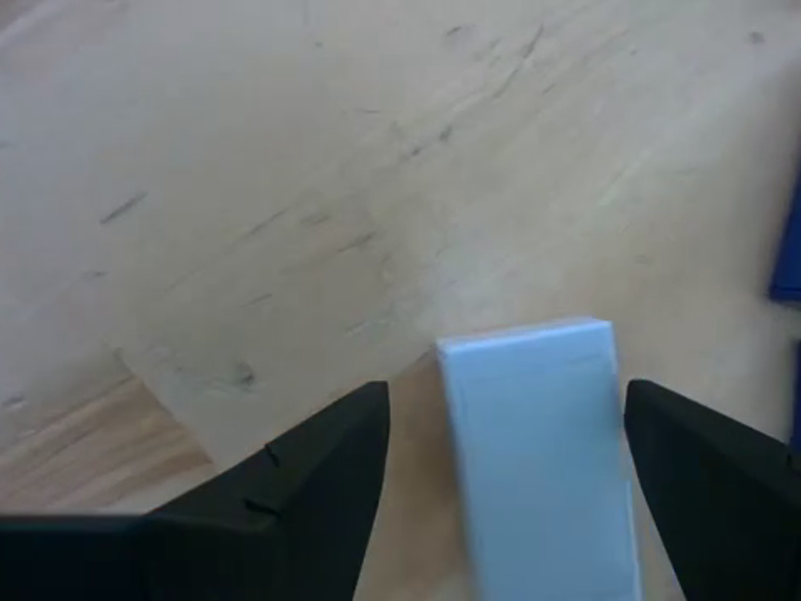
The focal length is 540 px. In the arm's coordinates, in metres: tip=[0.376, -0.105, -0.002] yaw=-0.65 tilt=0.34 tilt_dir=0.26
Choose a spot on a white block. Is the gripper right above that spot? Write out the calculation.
White block: at (534, 451)
Where the gripper would land: (513, 400)
Offset right in the image: about 0.003 m
Offset up in the image: about -0.009 m
Image right, in the arm's axes = (cos(yaw), sin(yaw)) = (cos(-0.65), sin(-0.65)) = (0.796, -0.605)
Image up, in the arm's axes = (-sin(yaw), cos(yaw)) = (0.605, 0.796)
Move = offset right * image right + offset up * image up = 0.003 * (0.796, -0.605) + (-0.009) * (0.605, 0.796) = (-0.003, -0.009) m
New position = tip + move = (0.376, -0.105) + (-0.003, -0.009) = (0.373, -0.114) m
Distance to move = sqrt((-0.003)^2 + (-0.009)^2) = 0.009 m
Lined up (within 0.02 m)? 0.009 < 0.02, so yes
